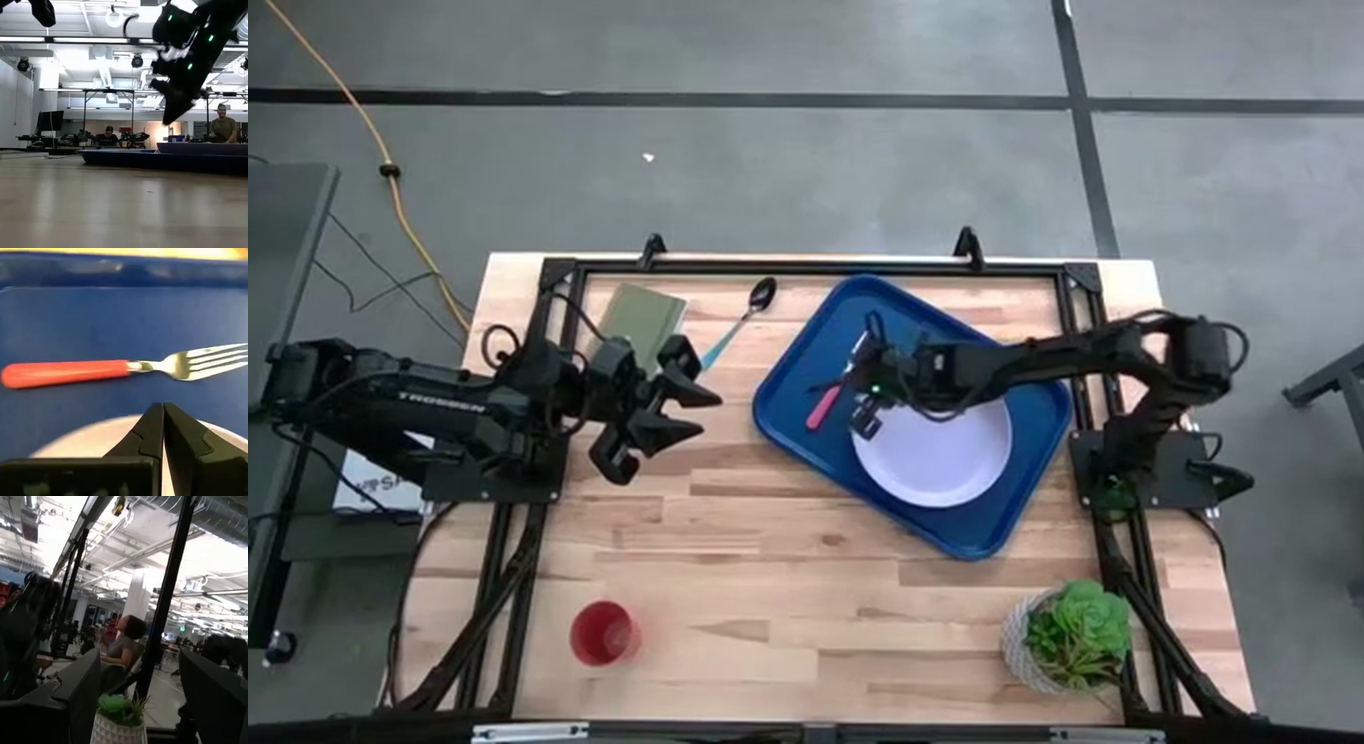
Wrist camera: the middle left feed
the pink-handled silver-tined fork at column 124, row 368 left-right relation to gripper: left
